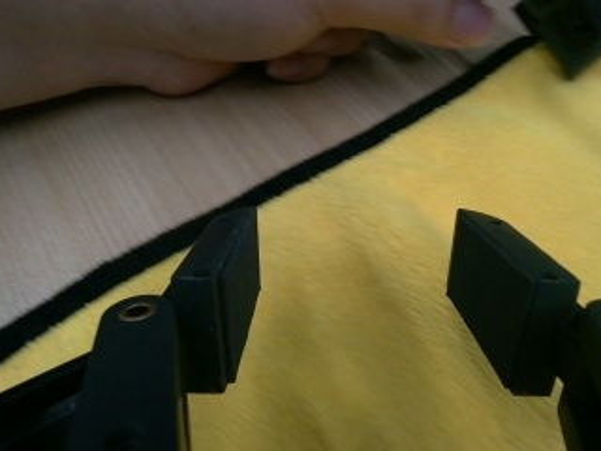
Can you measure the yellow cloth at column 449, row 170 to pixel column 138, row 245?
A) 4.6 inches
B) 6.5 inches
C) 12.9 inches
D) 9.1 inches
A)
In terms of distance from the camera, by what margin does pixel column 380, row 38 exceed the yellow cloth at column 449, row 170?
A) 1.1 inches
B) 1.7 inches
B)
What distance separates pixel column 355, row 190 from the camera?
A) 5.8 inches
B) 3.4 inches
A)
Estimate the camera's range to pixel column 138, row 245.
A) 1.8 inches
B) 1.0 inches
C) 3.1 inches
D) 5.4 inches
D)
Pixel column 397, row 196 vs pixel column 233, row 241: is the first one nearer the camera?
A) Yes
B) No
B)
From where this photo was taken, how far away is pixel column 399, row 232?
A) 3.0 inches
B) 5.5 inches
B)
